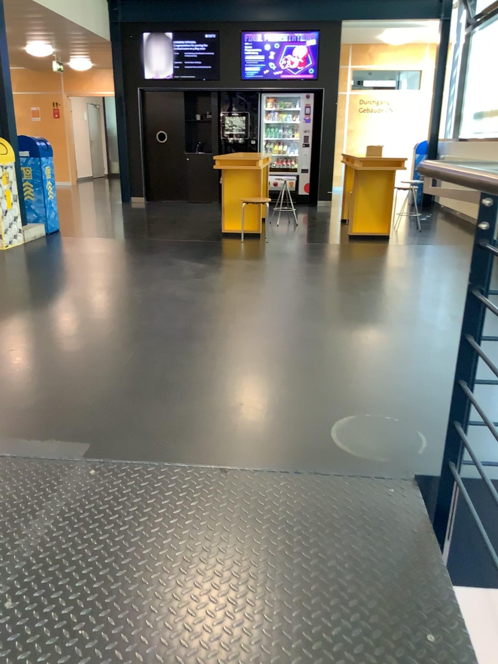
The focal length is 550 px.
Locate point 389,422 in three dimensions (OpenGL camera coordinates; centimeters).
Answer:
(56, -39, -218)

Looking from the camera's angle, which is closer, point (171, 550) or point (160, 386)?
point (171, 550)

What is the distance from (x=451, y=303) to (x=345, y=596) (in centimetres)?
273

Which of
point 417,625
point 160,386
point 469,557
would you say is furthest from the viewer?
point 160,386

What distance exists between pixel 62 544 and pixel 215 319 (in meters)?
2.04

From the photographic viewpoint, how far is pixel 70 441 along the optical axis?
202 cm

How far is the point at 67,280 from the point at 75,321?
1096 millimetres

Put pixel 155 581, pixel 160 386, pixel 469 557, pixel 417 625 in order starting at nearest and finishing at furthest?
pixel 417 625, pixel 155 581, pixel 469 557, pixel 160 386

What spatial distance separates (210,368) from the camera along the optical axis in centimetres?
268

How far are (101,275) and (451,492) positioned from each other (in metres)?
3.45

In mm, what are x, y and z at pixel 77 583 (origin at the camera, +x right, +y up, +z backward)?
(-421, -641, -1366)

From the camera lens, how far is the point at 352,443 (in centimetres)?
203

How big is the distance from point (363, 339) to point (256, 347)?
610mm

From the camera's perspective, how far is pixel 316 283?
14.0ft

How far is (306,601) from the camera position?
1.32m

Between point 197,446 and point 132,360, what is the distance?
90 centimetres

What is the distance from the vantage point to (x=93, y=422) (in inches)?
84.7

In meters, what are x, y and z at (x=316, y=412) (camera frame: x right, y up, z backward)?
(0.28, -0.36, -2.26)

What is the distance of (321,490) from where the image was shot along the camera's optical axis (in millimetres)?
1756

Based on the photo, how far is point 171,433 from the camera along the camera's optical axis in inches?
82.0

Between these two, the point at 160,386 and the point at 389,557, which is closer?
the point at 389,557

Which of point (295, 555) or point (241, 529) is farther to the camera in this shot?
point (241, 529)

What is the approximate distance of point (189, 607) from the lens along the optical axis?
51.3 inches
